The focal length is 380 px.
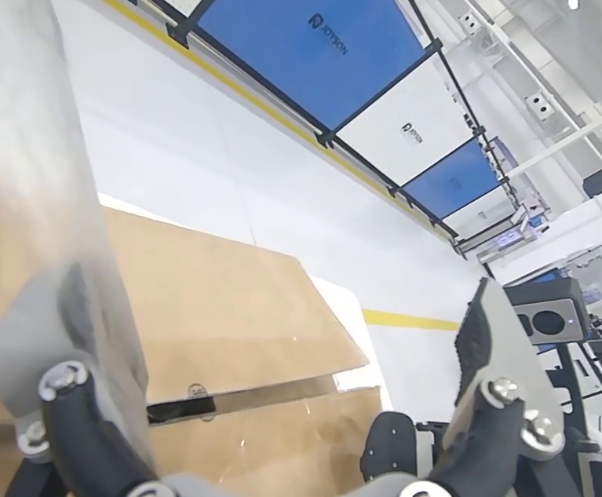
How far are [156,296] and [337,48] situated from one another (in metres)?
2.733

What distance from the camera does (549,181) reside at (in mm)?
6652

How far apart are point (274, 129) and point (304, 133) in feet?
1.537

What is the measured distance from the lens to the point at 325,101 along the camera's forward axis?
9.571ft

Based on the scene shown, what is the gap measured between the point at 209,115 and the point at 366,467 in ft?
6.684

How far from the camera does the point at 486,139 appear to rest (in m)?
3.881

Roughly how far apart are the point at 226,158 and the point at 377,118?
1782 mm

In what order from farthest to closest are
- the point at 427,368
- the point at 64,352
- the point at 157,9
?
the point at 427,368, the point at 157,9, the point at 64,352

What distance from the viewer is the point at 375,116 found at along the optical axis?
3.192 metres

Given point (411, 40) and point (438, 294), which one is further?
point (438, 294)

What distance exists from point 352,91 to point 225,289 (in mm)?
2964

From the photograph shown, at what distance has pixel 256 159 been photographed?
7.080 feet

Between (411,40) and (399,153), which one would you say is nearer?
(411,40)

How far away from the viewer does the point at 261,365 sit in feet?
0.757

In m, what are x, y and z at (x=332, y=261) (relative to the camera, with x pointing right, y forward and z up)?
(0.191, 2.261, -0.081)

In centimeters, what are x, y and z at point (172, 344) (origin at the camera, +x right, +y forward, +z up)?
(-6.6, 18.9, -5.0)

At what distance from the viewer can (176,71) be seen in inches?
77.12

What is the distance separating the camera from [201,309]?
22.0 centimetres

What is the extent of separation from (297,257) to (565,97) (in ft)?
23.250

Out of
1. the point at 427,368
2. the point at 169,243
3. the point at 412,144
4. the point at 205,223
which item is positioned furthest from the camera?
the point at 412,144

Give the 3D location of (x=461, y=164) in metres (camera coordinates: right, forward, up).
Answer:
(1.736, 4.133, 0.910)

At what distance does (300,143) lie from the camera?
2849mm

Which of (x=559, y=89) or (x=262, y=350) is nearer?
(x=262, y=350)
